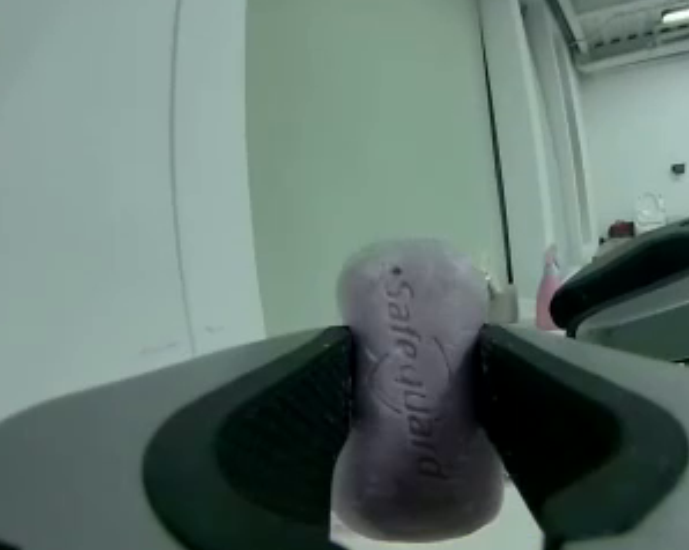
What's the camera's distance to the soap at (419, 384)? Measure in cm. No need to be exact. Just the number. 10
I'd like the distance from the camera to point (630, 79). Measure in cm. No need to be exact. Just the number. 292
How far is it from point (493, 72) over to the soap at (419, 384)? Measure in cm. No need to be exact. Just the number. 196
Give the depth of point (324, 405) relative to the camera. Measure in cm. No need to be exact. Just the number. 10
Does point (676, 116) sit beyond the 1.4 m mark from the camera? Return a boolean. True
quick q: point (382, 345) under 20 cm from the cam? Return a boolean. True
